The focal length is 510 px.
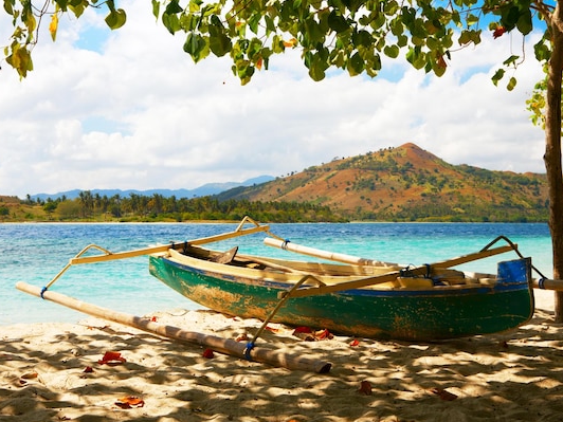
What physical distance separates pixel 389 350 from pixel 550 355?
4.99ft

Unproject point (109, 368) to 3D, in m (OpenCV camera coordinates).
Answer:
(-1.52, 1.40, 4.60)

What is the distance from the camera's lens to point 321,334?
5864 mm

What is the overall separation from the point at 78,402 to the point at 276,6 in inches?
135

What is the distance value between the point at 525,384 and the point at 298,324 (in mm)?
2825

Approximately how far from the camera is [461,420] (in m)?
3.19

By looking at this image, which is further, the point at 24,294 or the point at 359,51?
the point at 24,294

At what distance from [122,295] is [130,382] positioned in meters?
8.32

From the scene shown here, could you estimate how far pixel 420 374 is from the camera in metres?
4.31

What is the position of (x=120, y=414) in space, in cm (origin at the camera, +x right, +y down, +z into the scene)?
(-105, 132, 338)

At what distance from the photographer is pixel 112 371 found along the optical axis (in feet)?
14.7

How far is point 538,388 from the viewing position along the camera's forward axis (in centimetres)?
383

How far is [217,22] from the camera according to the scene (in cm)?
363

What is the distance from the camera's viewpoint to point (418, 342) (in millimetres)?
5408

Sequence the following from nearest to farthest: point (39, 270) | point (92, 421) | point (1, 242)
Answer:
point (92, 421) → point (39, 270) → point (1, 242)

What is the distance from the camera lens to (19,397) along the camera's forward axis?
12.3 ft

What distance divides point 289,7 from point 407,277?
2.97m

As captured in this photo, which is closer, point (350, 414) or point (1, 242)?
point (350, 414)

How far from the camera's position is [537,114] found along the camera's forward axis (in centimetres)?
1096

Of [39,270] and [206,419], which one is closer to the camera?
[206,419]

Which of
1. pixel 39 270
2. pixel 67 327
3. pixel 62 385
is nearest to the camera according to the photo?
pixel 62 385

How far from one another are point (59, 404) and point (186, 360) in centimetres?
149

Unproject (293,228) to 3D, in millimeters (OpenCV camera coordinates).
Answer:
(1623, 2368, 67247)
